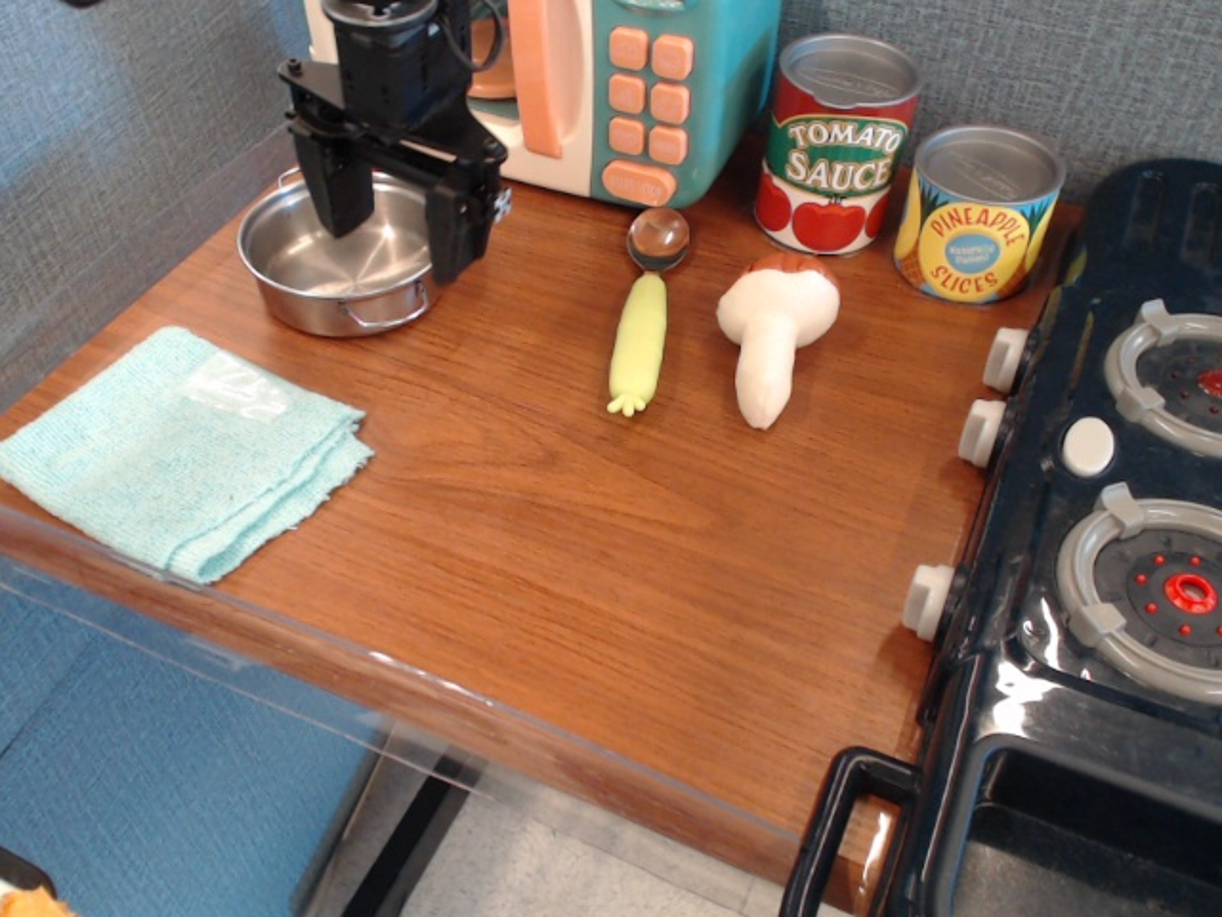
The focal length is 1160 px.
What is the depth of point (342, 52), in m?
0.42
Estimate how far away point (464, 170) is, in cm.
43.2
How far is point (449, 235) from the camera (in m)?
0.44
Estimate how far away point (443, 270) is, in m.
0.46
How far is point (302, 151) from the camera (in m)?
0.46
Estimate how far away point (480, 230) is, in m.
0.47
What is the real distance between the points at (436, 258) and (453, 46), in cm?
7.9
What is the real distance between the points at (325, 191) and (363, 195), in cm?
2.5
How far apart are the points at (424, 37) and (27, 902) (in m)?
0.30
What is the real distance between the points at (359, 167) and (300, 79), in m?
0.04
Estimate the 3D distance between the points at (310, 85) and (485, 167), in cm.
8.2
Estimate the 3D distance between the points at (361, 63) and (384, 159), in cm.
4.3
